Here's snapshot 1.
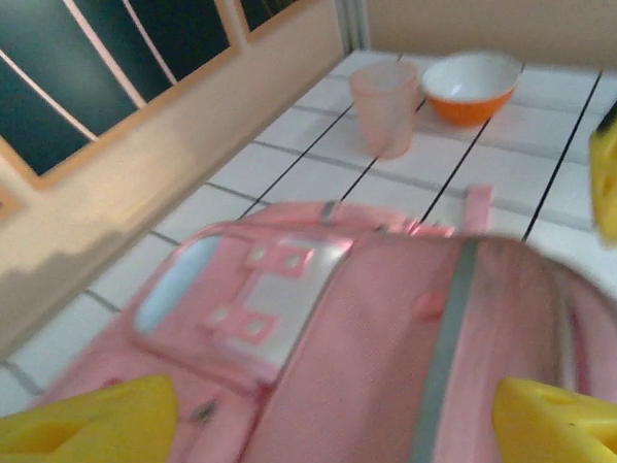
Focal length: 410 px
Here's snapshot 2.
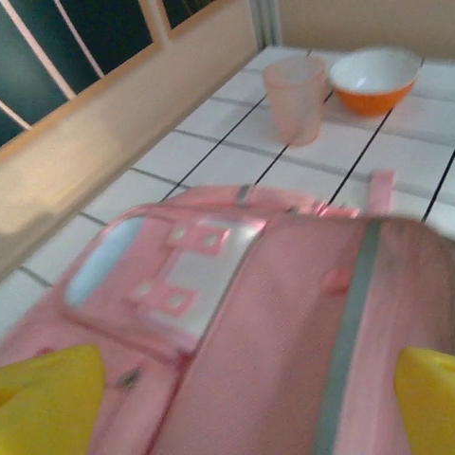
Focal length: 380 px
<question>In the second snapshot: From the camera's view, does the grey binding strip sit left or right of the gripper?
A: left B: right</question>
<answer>B</answer>
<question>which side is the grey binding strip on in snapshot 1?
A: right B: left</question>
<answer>A</answer>
